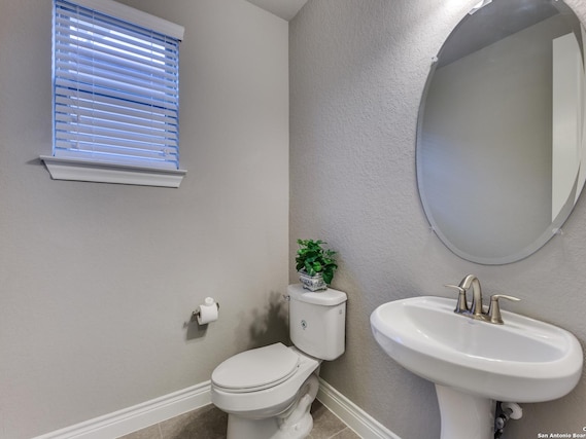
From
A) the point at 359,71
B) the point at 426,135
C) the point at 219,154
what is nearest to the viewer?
the point at 426,135

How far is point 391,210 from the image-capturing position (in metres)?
1.26

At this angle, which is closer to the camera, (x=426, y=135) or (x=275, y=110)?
(x=426, y=135)

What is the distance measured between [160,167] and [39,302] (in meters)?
0.83

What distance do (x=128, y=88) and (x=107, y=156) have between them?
0.38 meters

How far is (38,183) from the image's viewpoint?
1.22 metres

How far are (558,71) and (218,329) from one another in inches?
76.3

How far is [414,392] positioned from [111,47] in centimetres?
221

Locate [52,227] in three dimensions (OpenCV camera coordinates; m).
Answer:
(-1.13, 0.04, 1.26)

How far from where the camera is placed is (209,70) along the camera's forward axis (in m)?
1.63

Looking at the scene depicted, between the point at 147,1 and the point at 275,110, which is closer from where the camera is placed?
the point at 147,1

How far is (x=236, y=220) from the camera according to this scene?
1.74 metres

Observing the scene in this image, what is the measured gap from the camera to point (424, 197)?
3.70ft

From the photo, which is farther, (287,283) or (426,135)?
(287,283)

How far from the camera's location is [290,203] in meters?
1.93

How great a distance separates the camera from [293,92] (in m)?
1.91

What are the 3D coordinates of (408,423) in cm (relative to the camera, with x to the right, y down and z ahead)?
(52, 92, 118)

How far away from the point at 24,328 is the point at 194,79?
151 cm

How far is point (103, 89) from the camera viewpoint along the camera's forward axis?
4.41 ft

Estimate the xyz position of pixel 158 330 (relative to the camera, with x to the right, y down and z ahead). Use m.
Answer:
(-0.76, 0.63, 1.50)

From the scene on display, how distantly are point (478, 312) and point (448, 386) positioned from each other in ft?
1.00

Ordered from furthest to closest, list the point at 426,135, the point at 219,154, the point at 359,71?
1. the point at 219,154
2. the point at 359,71
3. the point at 426,135

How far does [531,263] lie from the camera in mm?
846
